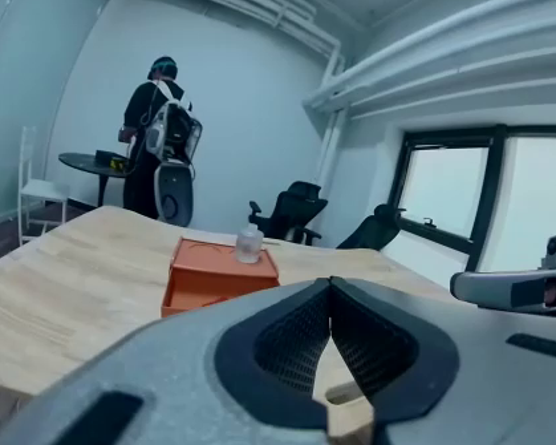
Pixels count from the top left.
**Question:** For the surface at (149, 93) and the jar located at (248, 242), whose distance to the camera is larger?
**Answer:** The surface at (149, 93)

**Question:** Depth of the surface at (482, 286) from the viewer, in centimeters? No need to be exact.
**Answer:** 11 centimeters

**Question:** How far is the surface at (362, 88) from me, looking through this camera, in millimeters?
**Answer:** 1394 millimeters

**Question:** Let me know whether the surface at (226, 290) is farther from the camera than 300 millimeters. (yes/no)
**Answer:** Yes

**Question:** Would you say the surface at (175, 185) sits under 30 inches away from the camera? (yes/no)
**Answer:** No

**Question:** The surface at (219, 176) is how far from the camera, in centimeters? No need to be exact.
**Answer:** 223 centimeters

